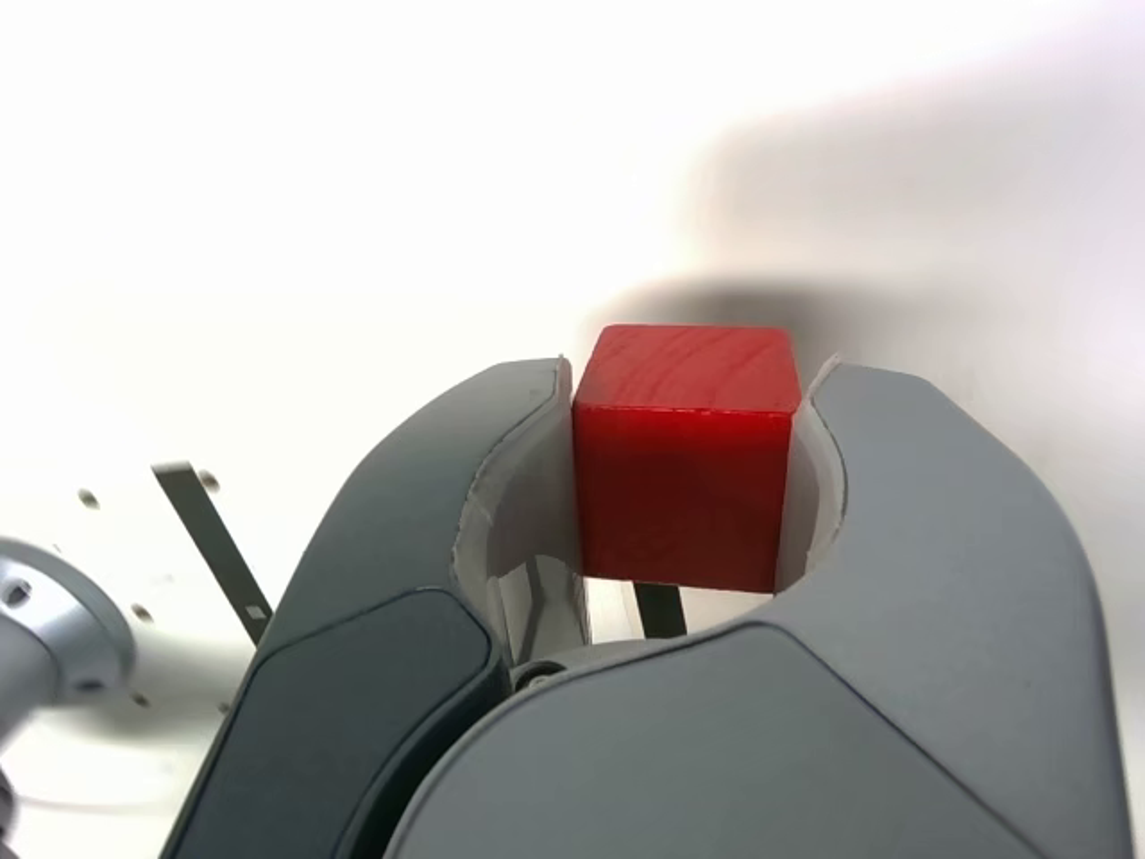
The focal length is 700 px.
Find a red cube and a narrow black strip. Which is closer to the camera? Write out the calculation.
Red cube: pixel (682, 407), depth ~ 11.4 cm
Narrow black strip: pixel (176, 478), depth ~ 29.3 cm
Compare the depths: 11.4 < 29.3
Closer: red cube
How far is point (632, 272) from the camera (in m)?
0.222
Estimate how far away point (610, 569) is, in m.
0.129
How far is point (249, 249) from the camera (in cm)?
23.8
